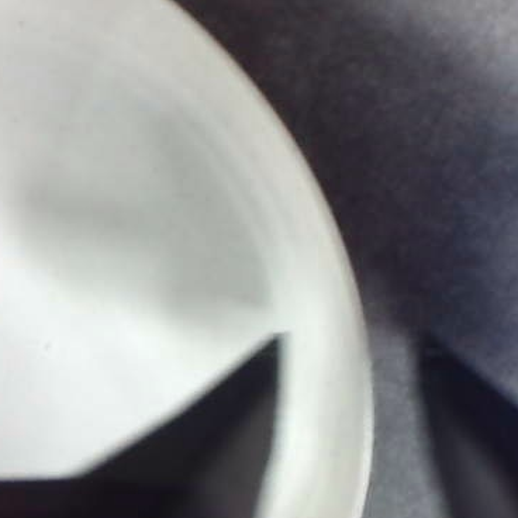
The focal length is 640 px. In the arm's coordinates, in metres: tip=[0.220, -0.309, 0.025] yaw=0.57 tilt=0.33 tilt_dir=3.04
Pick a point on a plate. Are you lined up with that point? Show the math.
Plate: at (73, 254)
Going straight down, the gripper lands at: (351, 354)
Error right in the image ~ -0.061 m
Error up in the image ~ 0.020 m
Image right, in the arm's axes = (cos(yaw), sin(yaw)) = (cos(0.57), sin(0.57)) = (0.842, 0.540)
Image up, in the arm's axes = (-sin(yaw), cos(yaw)) = (-0.540, 0.842)
Move = error right * image right + error up * image up = -0.061 * (0.842, 0.540) + 0.020 * (-0.540, 0.842) = (-0.062, -0.016) m
Target = tip + move = (0.220, -0.309) + (-0.062, -0.016) = (0.158, -0.325) m
Distance to move = sqrt((-0.062)**2 + (-0.016)**2) = 0.064 m
Lined up (within 0.02 m)? 0.064 >= 0.02, so no
